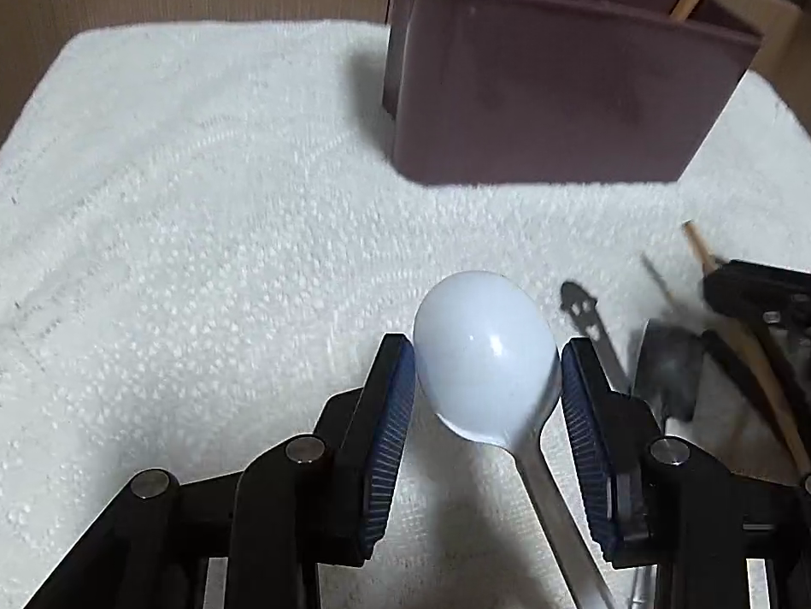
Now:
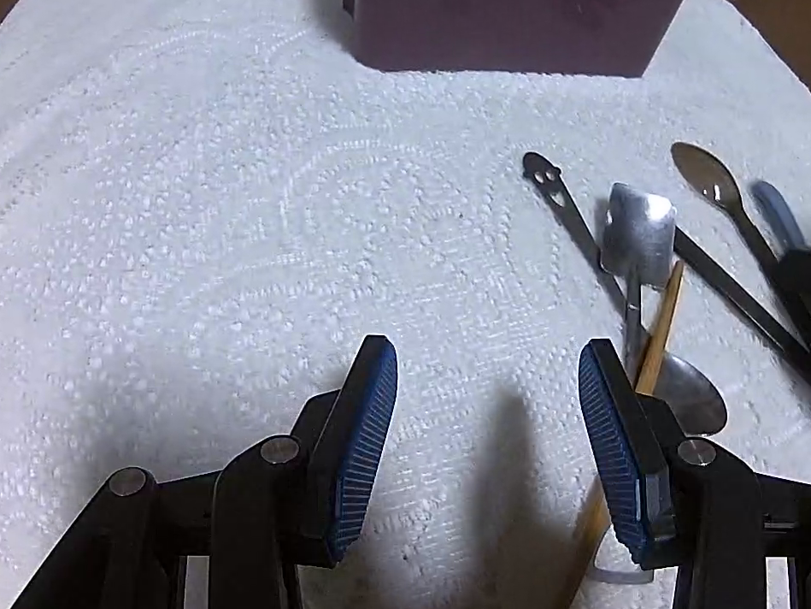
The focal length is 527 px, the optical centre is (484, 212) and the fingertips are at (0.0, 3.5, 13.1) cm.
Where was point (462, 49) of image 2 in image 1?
[503, 161]
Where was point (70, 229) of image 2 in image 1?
[118, 354]
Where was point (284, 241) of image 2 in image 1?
[331, 382]
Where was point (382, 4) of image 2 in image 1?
[424, 122]
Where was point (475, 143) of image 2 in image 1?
[515, 272]
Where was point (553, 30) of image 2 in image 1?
[593, 142]
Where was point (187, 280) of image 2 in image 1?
[240, 418]
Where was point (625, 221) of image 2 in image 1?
[657, 357]
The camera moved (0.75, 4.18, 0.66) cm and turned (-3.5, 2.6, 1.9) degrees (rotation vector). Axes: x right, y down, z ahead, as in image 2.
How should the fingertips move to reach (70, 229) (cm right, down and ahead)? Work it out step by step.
Match in image 1: (118, 354)
Lens distortion: too large to triangulate
Depth by eye ≈ 14.5 cm
Right of the camera ≈ -14.7 cm
Down from the camera ≈ 0.6 cm
From the fingertips = (right, down, depth) - fingertips = (-14.7, 0.6, 14.5) - (0.0, 3.5, 13.1) = (-14.7, -2.9, 1.4) cm
Is that point where the fingertips would close? no
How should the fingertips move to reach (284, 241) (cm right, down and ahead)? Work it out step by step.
Match in image 1: (331, 382)
Lens distortion: too large to triangulate
Depth by eye ≈ 17.0 cm
Right of the camera ≈ -6.8 cm
Down from the camera ≈ 1.0 cm
From the fingertips = (right, down, depth) - fingertips = (-6.8, 1.0, 17.0) - (0.0, 3.5, 13.1) = (-6.8, -2.5, 3.9) cm
Is that point where the fingertips would close? no
